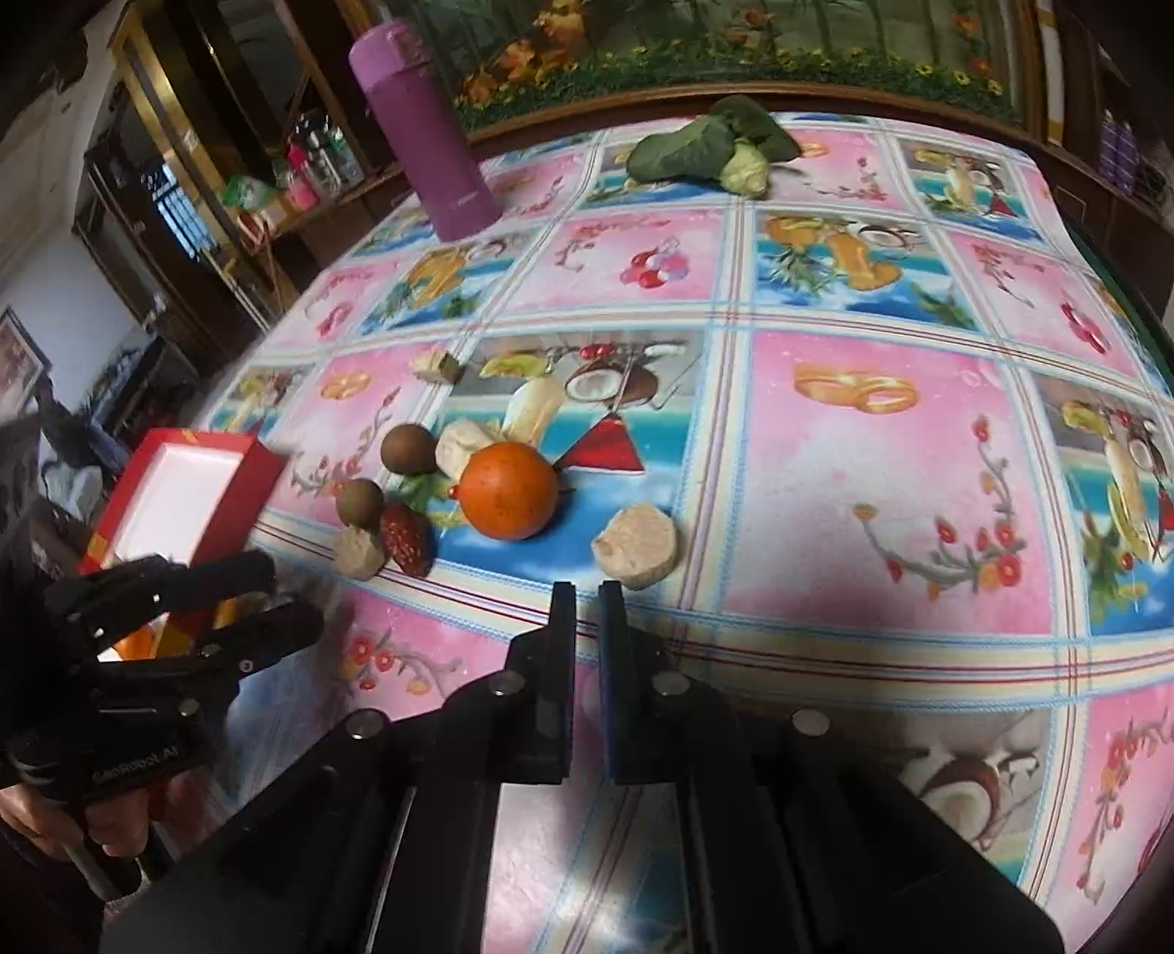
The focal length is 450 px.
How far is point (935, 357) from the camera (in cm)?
15.0
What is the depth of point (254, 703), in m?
0.148
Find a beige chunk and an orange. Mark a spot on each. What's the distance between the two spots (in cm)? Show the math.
Beige chunk: at (633, 548), depth ≈ 13.1 cm
Orange: at (507, 492), depth ≈ 14.0 cm
Gap in the image plane ≈ 4.2 cm
Depth gap = 14.0 − 13.1 = 0.9 cm
Straight-line distance = √(gap in the image plane² + depth gap²) = √(4.2² + 0.9²) = 4.3 cm
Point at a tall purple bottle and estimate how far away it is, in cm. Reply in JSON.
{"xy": [450, 210], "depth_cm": 33.5}
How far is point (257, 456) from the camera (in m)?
0.219
